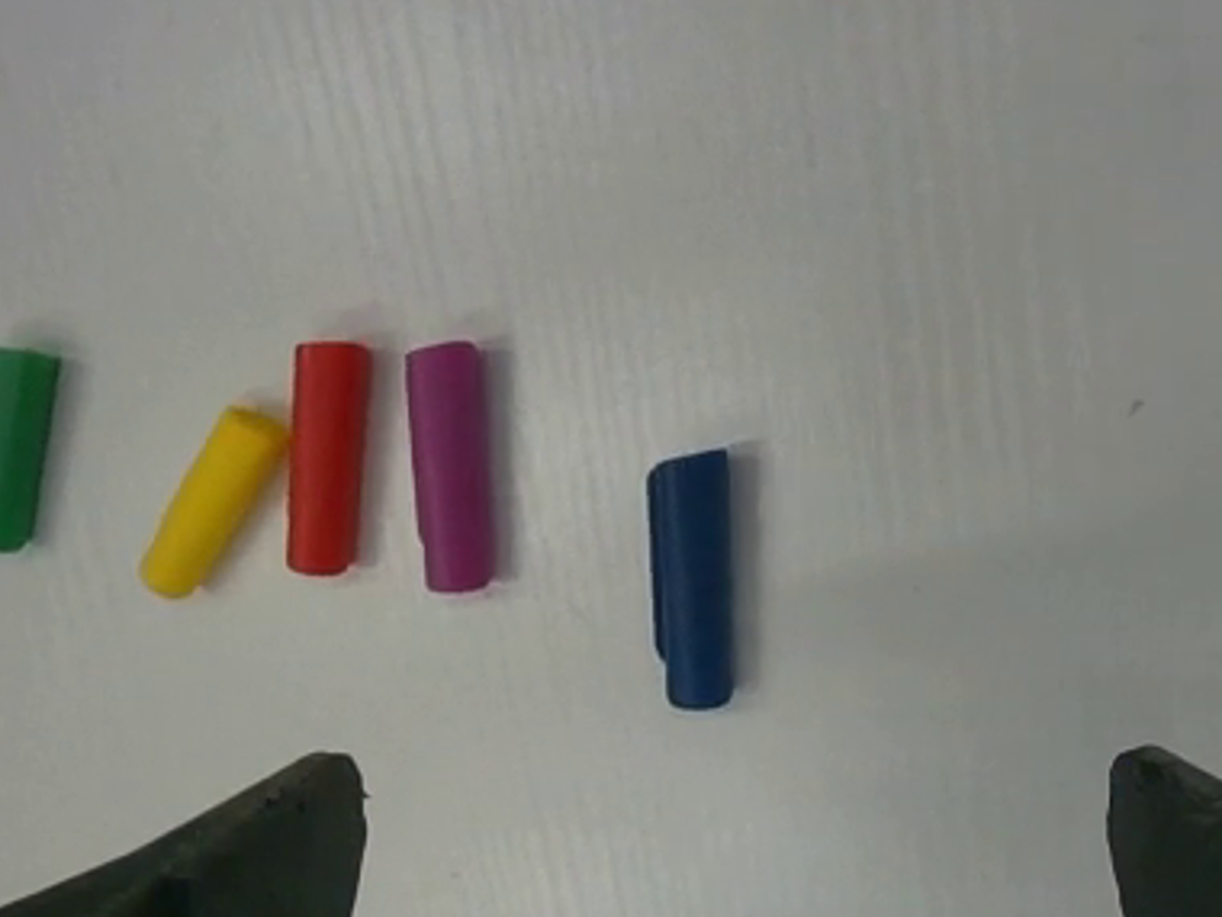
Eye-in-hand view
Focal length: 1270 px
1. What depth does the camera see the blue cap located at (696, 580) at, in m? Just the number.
0.200
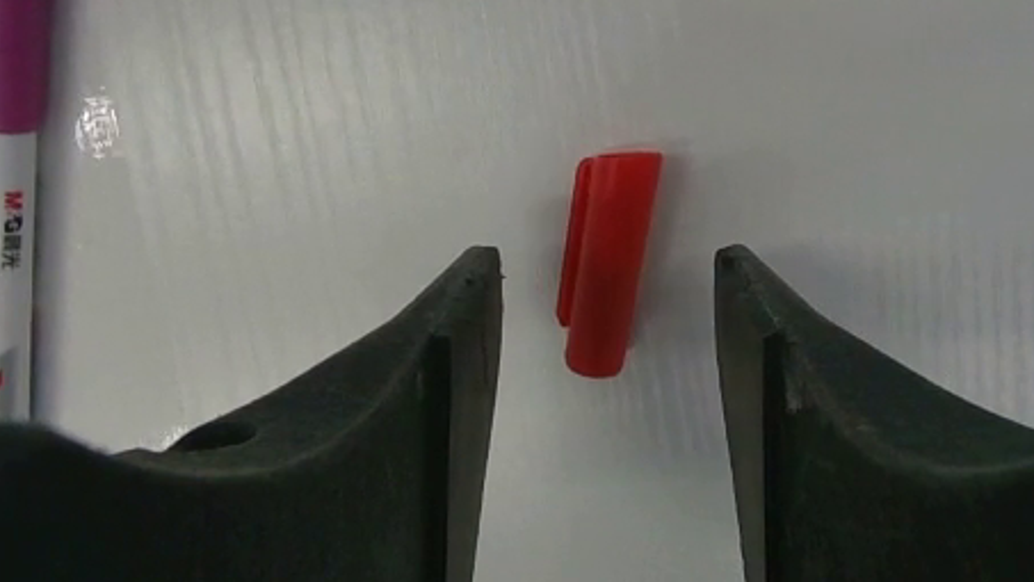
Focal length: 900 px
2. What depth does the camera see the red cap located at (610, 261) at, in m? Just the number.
0.157
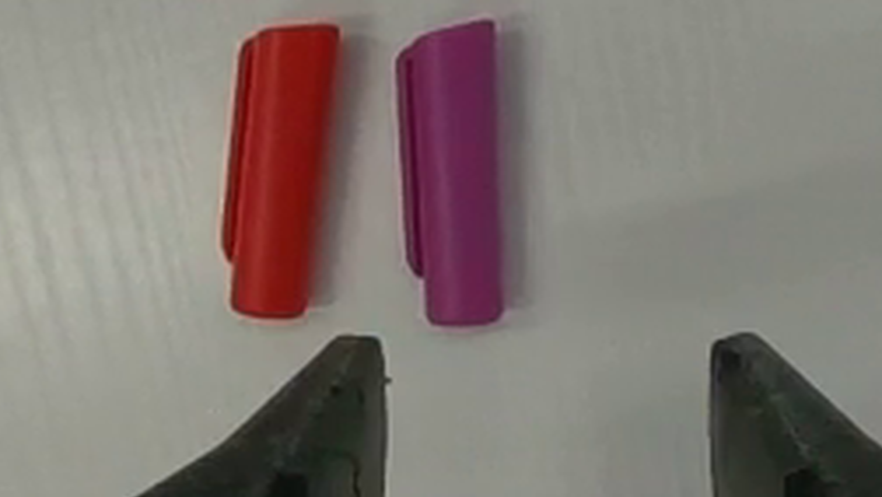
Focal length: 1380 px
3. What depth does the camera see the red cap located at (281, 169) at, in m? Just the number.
0.189
